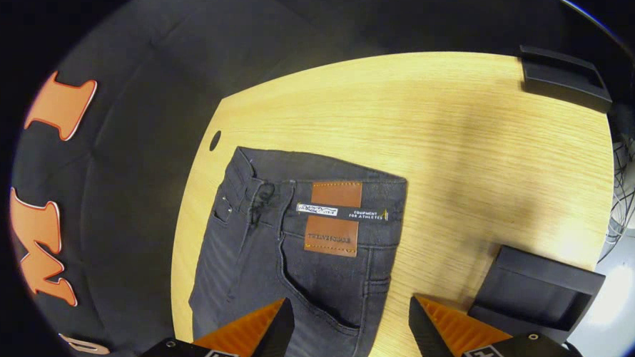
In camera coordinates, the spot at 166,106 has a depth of 49.7 centimeters.
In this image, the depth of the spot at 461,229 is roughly 12.1 centimeters.
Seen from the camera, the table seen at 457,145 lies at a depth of 14.0 centimeters.
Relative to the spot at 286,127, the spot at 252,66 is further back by 30.5 centimeters.
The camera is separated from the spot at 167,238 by 57.0 centimeters.
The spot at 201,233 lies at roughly 42.7 centimeters from the camera.
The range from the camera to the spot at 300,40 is 57.4 centimeters.
